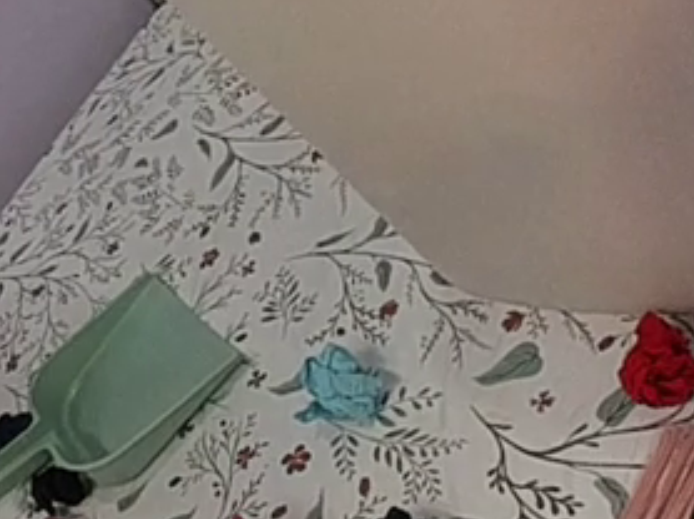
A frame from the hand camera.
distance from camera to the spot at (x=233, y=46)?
Approx. 0.284m.
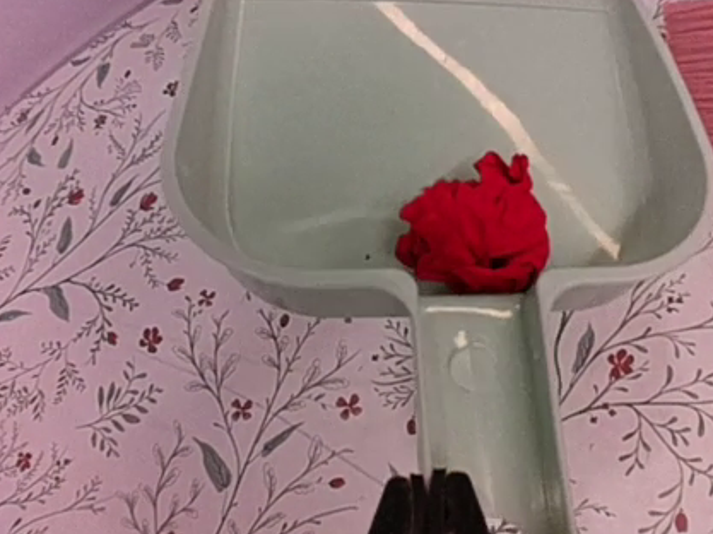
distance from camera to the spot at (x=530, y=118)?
Approx. 0.160m.
